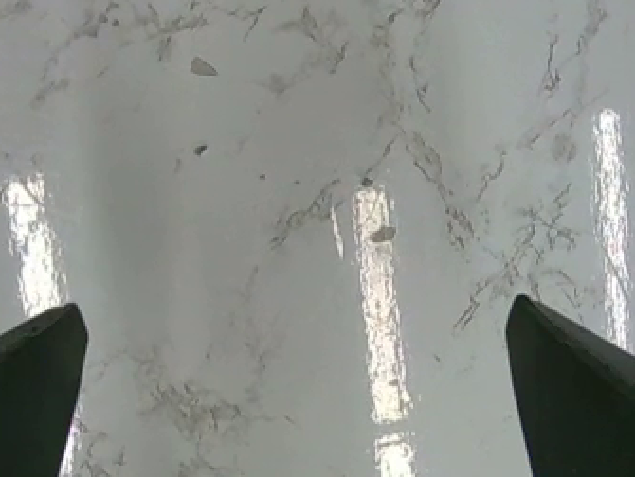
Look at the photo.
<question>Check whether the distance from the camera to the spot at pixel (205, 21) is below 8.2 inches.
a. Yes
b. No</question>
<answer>b</answer>
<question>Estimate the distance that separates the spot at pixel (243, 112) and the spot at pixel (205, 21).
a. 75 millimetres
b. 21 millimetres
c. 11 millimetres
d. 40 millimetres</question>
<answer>d</answer>
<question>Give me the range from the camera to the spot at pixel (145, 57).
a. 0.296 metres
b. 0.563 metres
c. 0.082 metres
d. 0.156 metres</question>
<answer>a</answer>
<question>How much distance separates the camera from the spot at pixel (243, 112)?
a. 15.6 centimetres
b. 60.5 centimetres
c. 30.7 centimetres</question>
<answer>c</answer>
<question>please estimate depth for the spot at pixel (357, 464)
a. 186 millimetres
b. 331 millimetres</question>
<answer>b</answer>
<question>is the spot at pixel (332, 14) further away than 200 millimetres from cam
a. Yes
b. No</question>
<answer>a</answer>
